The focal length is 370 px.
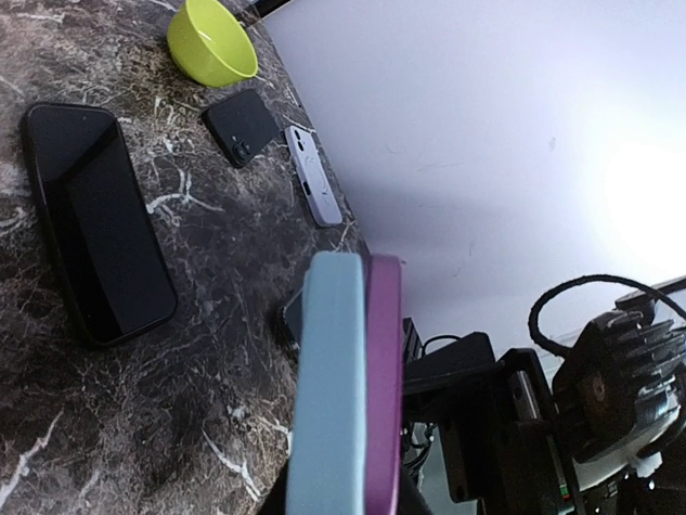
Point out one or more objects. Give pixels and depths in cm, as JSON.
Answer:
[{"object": "light blue phone case", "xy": [329, 410], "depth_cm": 5.7}, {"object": "grey phone", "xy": [311, 177], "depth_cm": 50.6}, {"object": "small black case", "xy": [242, 125], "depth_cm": 38.3}]

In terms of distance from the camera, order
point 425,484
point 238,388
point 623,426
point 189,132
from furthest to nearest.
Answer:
point 425,484, point 189,132, point 238,388, point 623,426

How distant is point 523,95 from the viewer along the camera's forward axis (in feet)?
1.91

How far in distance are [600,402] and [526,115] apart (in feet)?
2.09

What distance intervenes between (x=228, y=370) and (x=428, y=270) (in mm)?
529

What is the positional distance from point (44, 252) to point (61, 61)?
146 mm

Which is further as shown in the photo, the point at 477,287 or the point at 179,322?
the point at 477,287

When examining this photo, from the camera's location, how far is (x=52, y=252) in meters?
0.15

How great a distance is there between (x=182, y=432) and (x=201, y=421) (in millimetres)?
18

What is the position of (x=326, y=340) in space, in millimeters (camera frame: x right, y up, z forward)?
(-3, -15, 67)

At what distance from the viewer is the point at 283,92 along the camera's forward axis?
1.818ft

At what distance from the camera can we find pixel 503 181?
63.3 centimetres

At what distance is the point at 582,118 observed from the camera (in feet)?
1.83

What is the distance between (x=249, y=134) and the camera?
39.2cm

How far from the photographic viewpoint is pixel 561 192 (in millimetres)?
605

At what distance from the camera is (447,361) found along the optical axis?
159mm

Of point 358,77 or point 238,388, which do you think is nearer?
point 238,388

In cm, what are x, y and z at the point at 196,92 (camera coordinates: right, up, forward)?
(-14.8, 16.8, 33.3)
